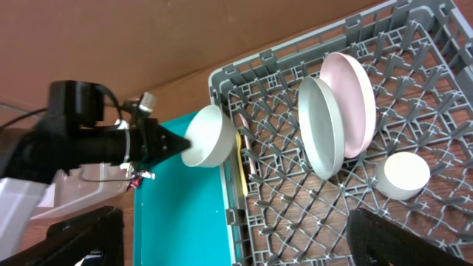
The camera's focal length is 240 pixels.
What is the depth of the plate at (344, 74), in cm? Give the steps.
Actual size ≈ 16.3 cm
Edges: (336, 53), (366, 148)
Apparent size = √((366 - 336)² + (148 - 53)²) = 100 px
Depth = focal length × actual size / apparent size = 240 × 16.3 / 100 = 39.1 cm
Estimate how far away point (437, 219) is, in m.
0.389
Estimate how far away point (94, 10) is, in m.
0.520
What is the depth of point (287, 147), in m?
0.546
